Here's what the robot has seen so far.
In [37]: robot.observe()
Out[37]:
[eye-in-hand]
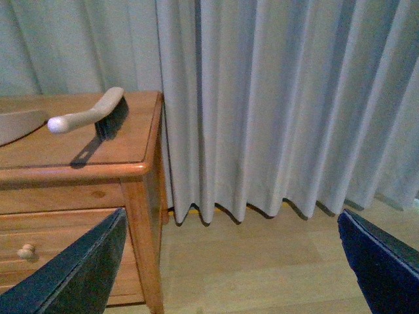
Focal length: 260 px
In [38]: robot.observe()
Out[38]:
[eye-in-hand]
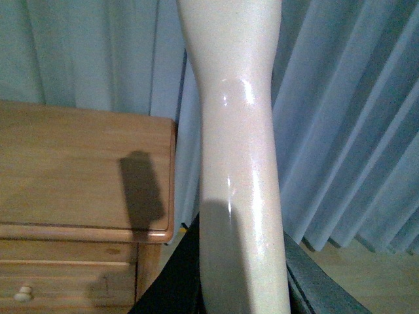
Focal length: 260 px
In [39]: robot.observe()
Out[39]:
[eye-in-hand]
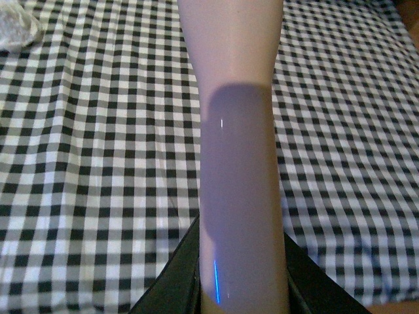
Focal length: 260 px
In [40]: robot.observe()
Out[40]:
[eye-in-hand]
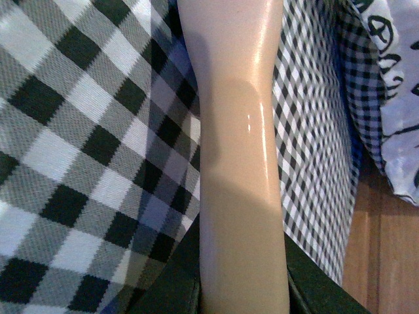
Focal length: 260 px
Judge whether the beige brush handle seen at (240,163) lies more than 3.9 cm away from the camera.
yes
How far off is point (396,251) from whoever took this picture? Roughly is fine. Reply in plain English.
It's roughly 50 cm from the lens.
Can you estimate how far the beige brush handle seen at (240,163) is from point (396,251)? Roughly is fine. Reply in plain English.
Somewhere around 59 cm.
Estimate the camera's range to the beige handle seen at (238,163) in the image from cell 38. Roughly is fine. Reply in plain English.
7 cm.
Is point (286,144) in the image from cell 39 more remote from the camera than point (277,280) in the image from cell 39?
yes
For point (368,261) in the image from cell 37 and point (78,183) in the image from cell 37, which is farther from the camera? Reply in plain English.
Point (78,183) in the image from cell 37, by depth.
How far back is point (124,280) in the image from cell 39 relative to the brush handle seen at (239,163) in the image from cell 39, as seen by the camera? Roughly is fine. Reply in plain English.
15 cm farther.
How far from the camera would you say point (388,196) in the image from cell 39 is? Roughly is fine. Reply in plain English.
I'd say 32 cm.
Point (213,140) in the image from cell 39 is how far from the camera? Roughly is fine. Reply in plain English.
Around 8 cm.
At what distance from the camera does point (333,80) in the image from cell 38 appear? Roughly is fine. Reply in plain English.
Close to 67 cm.
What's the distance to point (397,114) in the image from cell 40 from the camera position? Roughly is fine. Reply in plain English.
38 cm, roughly.
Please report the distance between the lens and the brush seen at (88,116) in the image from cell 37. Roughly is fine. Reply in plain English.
I'd say 40 cm.
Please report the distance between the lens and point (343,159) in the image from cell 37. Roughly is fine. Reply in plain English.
That's 93 cm.
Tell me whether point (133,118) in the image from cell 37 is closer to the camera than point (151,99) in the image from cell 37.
yes
